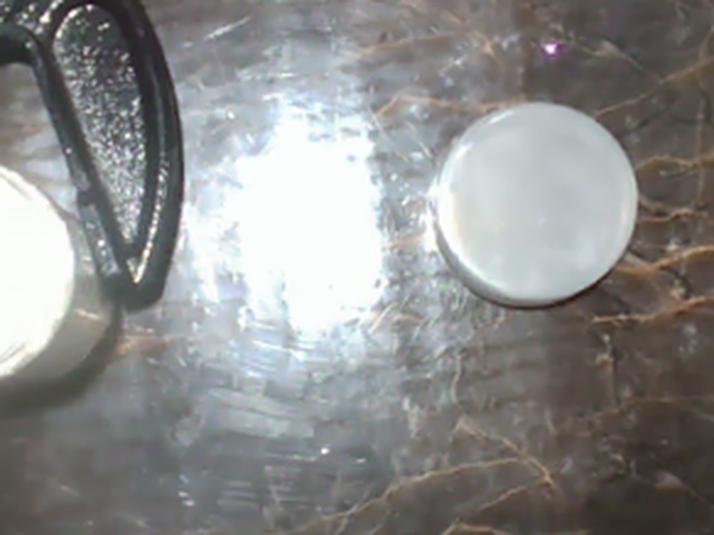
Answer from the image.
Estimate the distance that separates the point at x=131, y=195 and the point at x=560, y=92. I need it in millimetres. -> around 150 mm
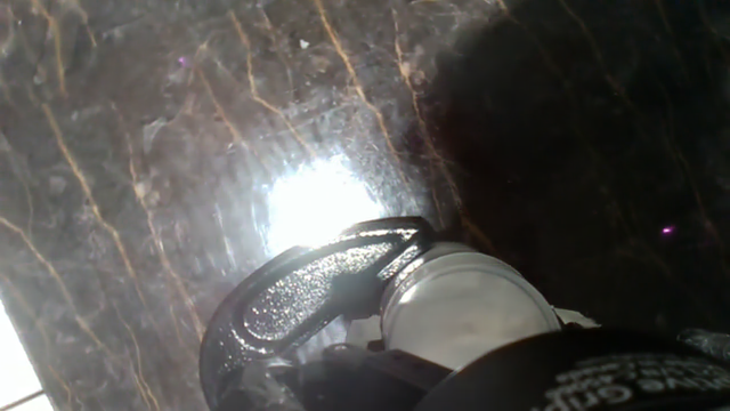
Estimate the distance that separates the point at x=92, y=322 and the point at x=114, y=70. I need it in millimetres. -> around 129 mm
